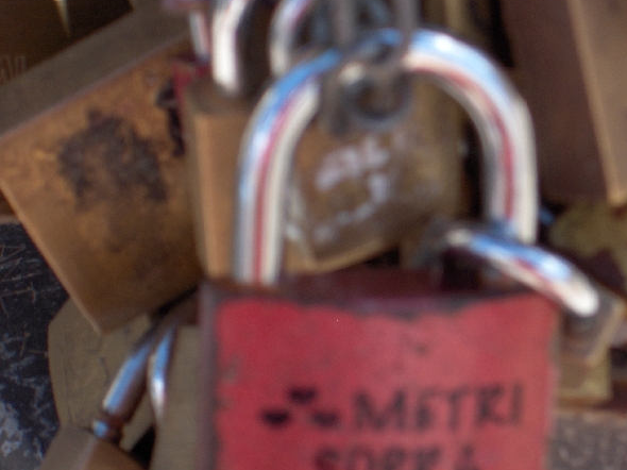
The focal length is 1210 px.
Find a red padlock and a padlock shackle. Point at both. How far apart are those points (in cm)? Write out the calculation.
Red padlock: at (375, 375), depth ≈ 13.9 cm
Padlock shackle: at (305, 105), depth ≈ 13.4 cm
Difference across the image ≈ 3.1 cm
Depth difference = 13.9 − 13.4 = 0.5 cm
Total distance = √(difference across the image² + depth difference²) = √(3.1² + 0.5²) = 3.1 cm
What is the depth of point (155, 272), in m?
0.20
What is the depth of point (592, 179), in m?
0.16
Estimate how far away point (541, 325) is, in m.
0.14
